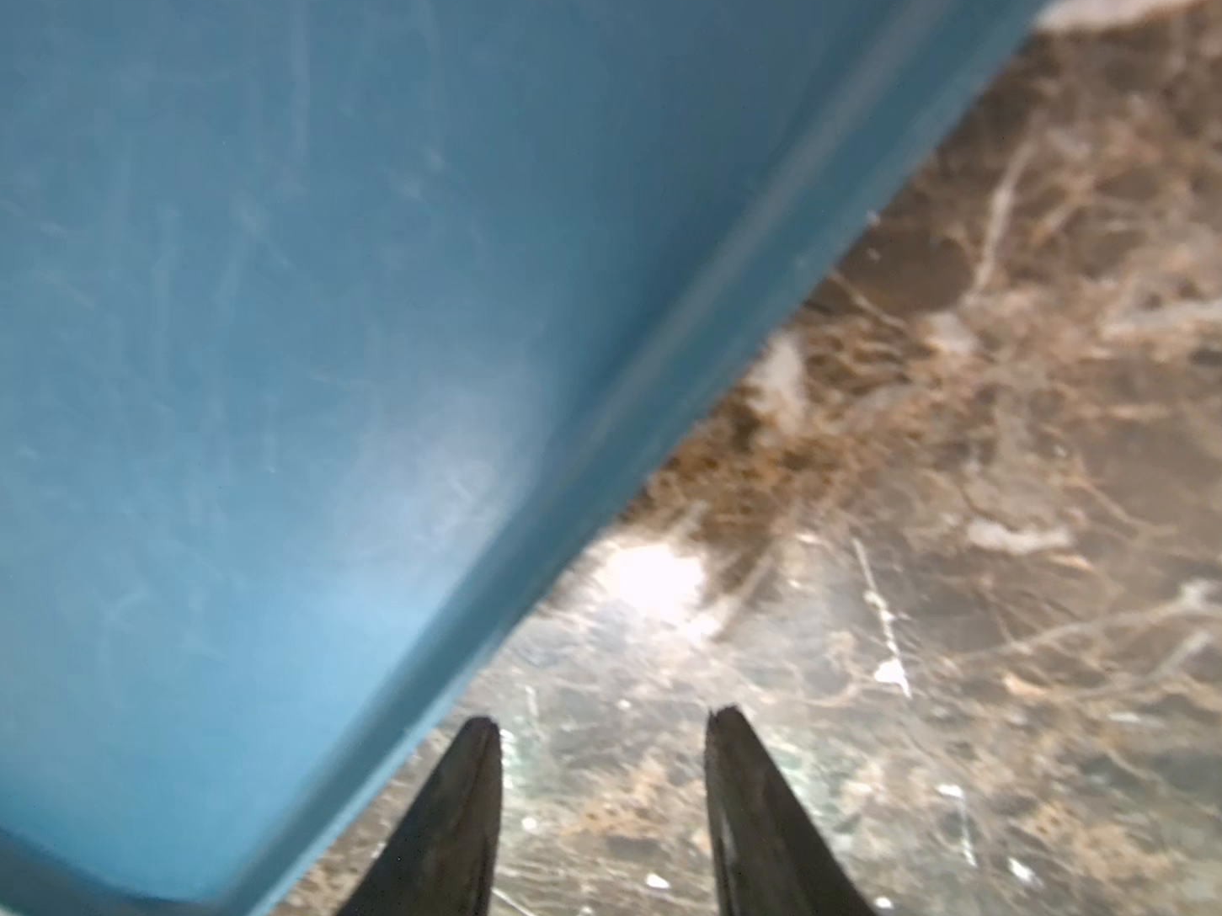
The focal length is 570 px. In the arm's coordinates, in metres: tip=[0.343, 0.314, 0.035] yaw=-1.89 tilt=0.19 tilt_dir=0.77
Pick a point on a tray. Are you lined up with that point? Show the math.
Tray: at (306, 237)
Going straight down, the gripper lands at: (614, 664)
Gap right in the image: about -0.046 m
Gap up in the image: about 0.074 m
Image right, in the arm's axes = (cos(yaw), sin(yaw)) = (cos(-1.89), sin(-1.89)) = (-0.314, -0.949)
Image up, in the arm's axes = (-sin(yaw), cos(yaw)) = (0.949, -0.314)
Move = gap right * image right + gap up * image up = -0.046 * (-0.314, -0.949) + 0.074 * (0.949, -0.314) = (0.085, 0.020) m
New position = tip + move = (0.343, 0.314) + (0.085, 0.020) = (0.428, 0.334) m
Distance to move = sqrt(0.085^2 + 0.020^2) = 0.087 m
Lined up (within 0.02 m)? 0.087 >= 0.02, so no
